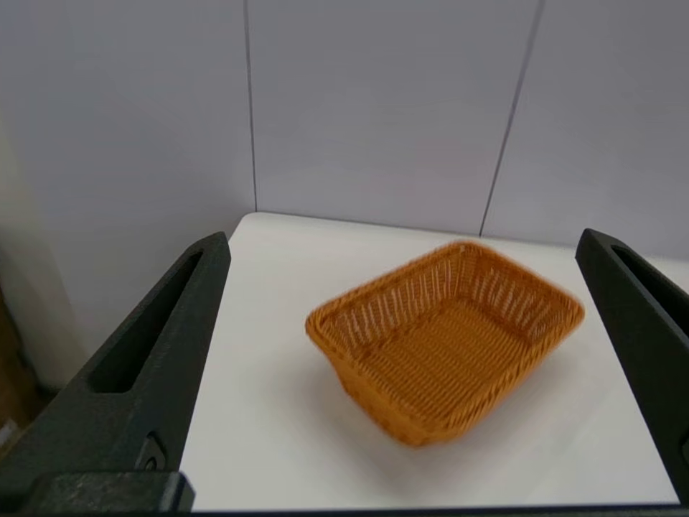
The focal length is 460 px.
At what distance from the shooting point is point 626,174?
0.723 metres

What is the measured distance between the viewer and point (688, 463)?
77mm

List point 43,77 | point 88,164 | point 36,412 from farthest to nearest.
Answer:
point 36,412
point 88,164
point 43,77

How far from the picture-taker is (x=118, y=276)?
0.954 meters

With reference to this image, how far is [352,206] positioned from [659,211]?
529 mm

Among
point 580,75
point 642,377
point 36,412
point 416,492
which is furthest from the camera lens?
point 36,412

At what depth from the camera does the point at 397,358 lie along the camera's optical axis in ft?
1.870

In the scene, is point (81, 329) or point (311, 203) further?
point (81, 329)

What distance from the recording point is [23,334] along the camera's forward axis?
44.12 inches

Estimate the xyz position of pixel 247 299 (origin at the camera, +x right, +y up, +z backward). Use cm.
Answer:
(-13.0, -5.6, -64.0)

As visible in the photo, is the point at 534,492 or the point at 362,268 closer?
the point at 534,492

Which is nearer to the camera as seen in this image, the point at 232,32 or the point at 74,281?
the point at 232,32

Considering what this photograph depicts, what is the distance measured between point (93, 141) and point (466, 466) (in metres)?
0.741

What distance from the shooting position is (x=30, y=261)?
3.252ft

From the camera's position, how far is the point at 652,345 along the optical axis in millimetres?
89

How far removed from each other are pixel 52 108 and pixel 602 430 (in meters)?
0.903

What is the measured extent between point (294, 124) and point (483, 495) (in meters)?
0.569

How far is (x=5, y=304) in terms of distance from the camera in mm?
1070

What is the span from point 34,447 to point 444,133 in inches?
28.05

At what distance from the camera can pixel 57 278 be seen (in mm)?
1011

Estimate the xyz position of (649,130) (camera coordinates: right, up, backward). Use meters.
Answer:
(0.469, 0.198, -0.679)

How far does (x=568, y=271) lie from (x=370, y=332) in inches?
15.92

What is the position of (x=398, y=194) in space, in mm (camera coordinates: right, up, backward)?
(93, 108, -786)
